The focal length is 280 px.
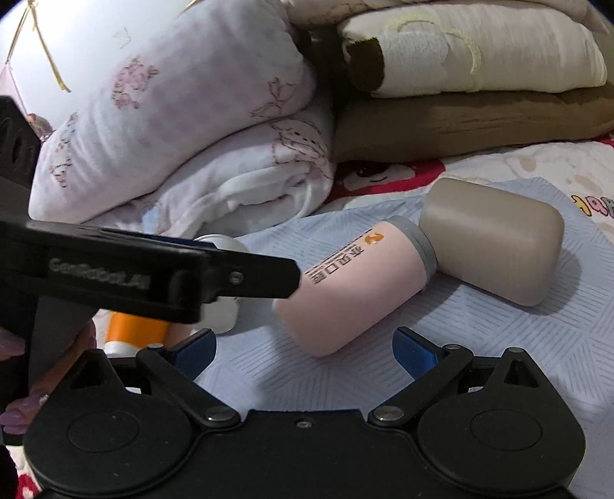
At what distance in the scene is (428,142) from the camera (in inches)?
14.50

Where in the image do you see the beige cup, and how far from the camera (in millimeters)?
[495, 238], 153 millimeters

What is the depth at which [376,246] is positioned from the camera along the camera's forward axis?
0.616 feet

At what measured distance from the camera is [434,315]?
0.651 feet

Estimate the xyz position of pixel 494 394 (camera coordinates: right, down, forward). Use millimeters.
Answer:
(50, 33, 57)

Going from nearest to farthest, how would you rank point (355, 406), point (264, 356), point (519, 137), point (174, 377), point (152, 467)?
point (152, 467), point (174, 377), point (355, 406), point (264, 356), point (519, 137)

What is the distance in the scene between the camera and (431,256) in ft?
0.630

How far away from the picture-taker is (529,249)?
0.134 meters

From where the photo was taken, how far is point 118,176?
34.8 centimetres

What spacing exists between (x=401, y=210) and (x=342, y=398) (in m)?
0.212

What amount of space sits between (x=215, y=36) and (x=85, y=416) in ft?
1.142

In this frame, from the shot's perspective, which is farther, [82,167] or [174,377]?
[82,167]

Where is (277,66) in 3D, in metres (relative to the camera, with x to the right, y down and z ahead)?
(-0.028, -0.235, 0.273)

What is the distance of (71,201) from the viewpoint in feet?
1.200

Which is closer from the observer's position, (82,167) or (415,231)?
(415,231)

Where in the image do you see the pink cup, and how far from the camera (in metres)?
[357, 288], 0.182 metres

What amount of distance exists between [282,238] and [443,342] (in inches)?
8.64

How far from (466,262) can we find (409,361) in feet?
0.336

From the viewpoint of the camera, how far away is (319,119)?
1.377ft
